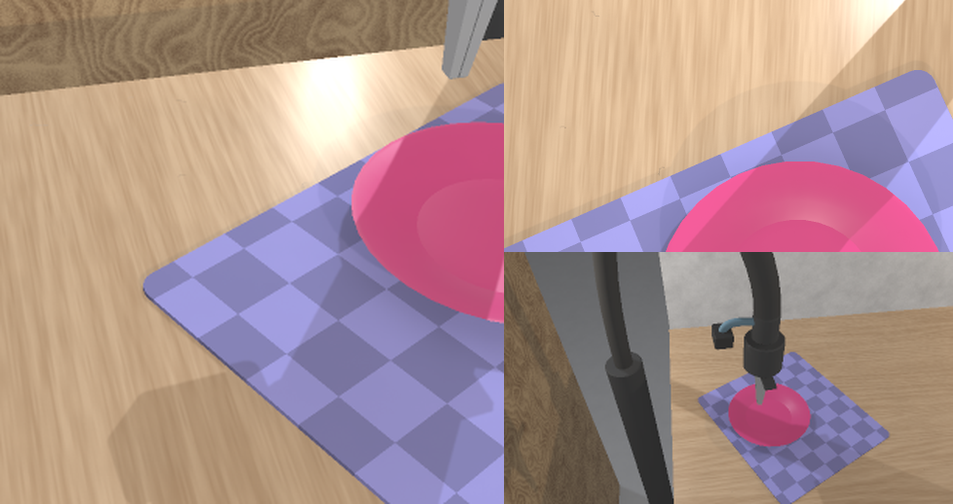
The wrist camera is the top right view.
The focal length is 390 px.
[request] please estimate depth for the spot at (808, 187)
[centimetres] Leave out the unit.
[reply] 23.6
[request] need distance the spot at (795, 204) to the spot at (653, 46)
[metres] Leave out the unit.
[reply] 0.141
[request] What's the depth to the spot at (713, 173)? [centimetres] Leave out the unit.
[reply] 25.4
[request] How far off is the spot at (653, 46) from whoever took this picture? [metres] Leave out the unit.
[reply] 0.263
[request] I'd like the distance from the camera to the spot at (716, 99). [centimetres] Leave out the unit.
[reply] 25.9
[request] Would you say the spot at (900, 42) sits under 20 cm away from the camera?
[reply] nope
